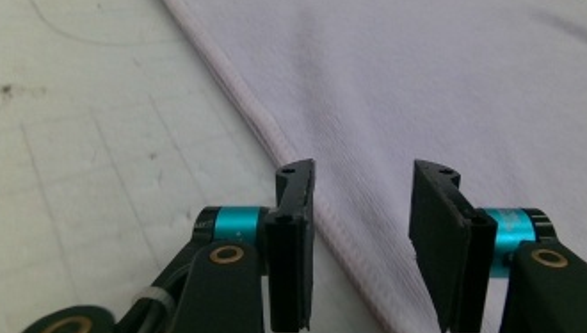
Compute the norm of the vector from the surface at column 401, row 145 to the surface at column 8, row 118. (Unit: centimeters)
Somewhere around 14.0 cm.

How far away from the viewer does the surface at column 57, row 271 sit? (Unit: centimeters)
Estimated at 10.3 cm.

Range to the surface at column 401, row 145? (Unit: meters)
Looks like 0.164 m.

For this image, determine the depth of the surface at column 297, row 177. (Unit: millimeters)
88 mm from the camera.

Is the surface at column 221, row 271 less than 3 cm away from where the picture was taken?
no

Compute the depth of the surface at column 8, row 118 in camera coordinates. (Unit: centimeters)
About 12.8 cm from the camera.

